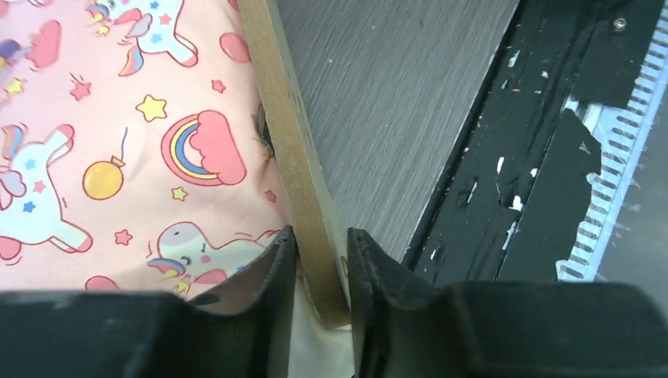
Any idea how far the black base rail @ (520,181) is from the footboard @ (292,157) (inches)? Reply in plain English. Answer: Approximately 8.6 inches.
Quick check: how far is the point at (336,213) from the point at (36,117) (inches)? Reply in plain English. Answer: Looks like 7.7 inches.
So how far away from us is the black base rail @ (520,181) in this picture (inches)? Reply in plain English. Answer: It's 10.8 inches away.
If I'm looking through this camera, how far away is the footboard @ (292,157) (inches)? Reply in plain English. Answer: That's 5.2 inches.
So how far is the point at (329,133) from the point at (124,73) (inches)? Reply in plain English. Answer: My estimate is 6.6 inches.
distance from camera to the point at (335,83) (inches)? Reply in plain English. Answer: Maybe 11.8 inches.
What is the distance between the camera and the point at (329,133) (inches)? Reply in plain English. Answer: I'd say 11.5 inches.
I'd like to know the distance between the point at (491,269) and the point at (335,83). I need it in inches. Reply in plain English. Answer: They're about 7.9 inches apart.
